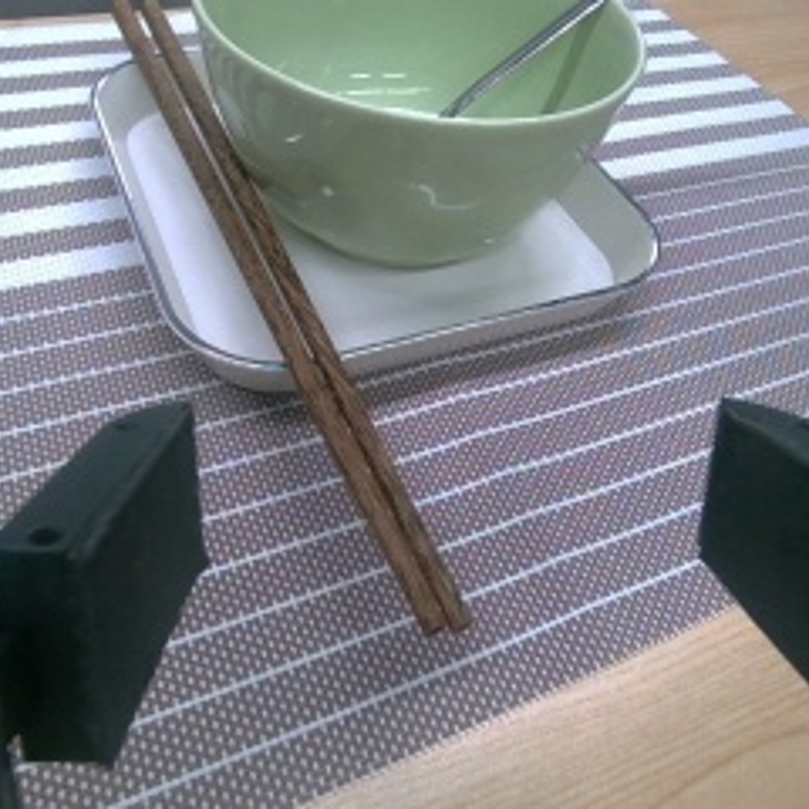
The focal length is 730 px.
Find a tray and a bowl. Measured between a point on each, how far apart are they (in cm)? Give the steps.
Tray: at (402, 315), depth: about 21.2 cm
Bowl: at (412, 187), depth: about 17.8 cm
Gap in the image plane: about 2.7 cm
Depth gap = 21.2 - 17.8 = 3.4 cm
Straight-line distance = sqrt(gap in the image plane^2 + depth gap^2) = sqrt(2.7^2 + 3.4^2) = 4.3 cm
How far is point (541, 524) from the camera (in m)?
0.179
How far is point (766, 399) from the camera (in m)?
0.215
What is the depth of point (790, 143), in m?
0.311
